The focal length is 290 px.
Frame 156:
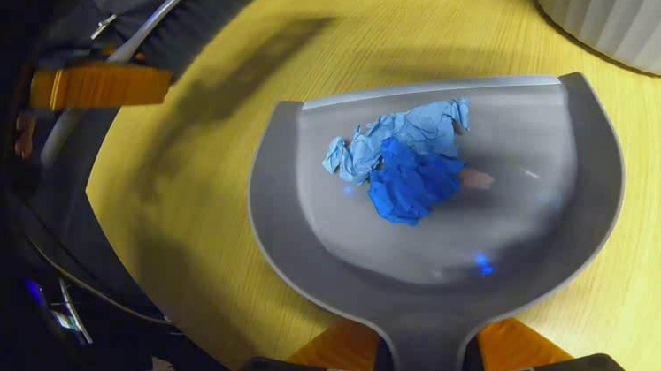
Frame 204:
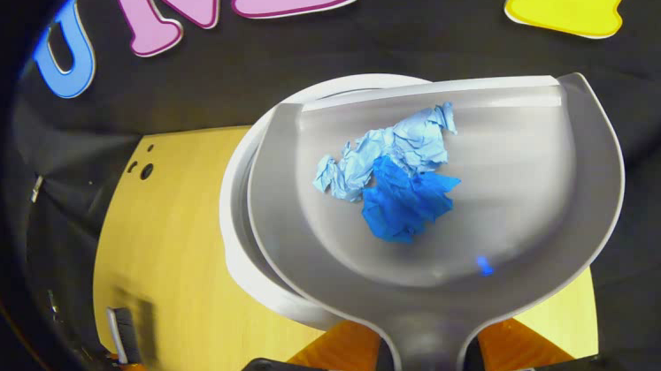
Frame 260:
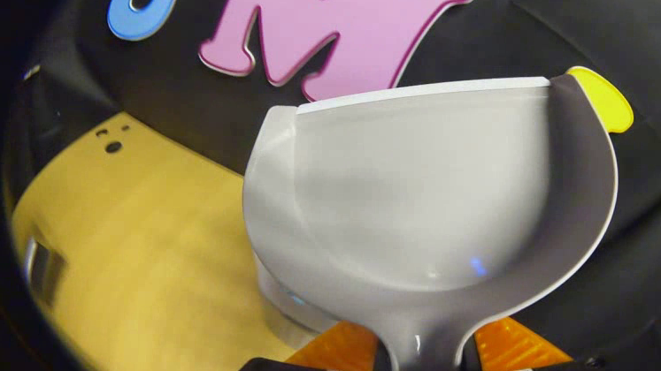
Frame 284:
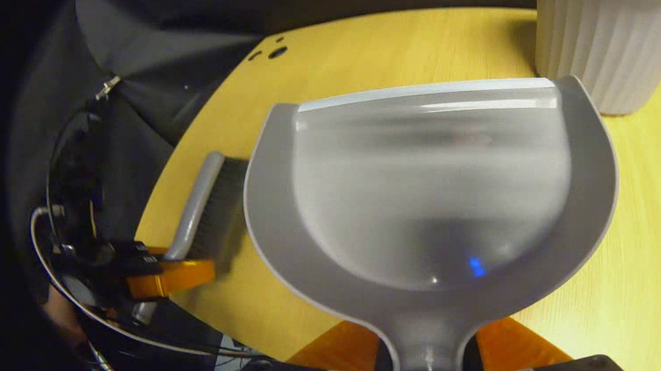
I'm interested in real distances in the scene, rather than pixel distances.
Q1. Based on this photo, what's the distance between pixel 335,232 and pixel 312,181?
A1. roughly 44 mm

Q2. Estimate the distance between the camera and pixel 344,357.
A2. roughly 90 mm

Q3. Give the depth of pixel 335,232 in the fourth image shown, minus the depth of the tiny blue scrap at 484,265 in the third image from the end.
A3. 47 mm

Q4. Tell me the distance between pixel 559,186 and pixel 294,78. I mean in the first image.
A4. roughly 257 mm

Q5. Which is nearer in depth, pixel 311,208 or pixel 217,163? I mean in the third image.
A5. pixel 311,208

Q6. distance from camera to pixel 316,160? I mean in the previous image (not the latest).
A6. roughly 192 mm

